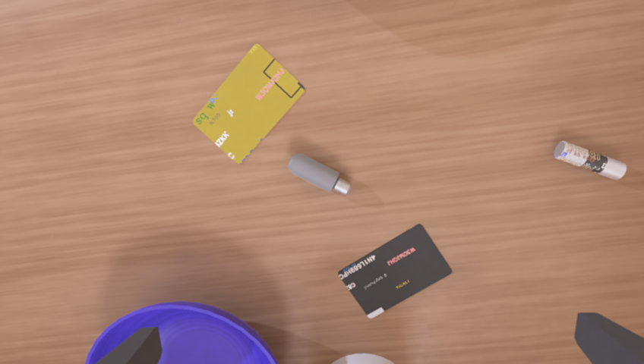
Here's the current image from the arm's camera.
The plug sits 23cm from the gripper's fingertips.
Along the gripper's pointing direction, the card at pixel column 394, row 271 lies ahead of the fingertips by 23cm.
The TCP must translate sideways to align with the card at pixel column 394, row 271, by 5cm to the right.
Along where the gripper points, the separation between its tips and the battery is 22cm.
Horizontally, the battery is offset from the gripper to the right.
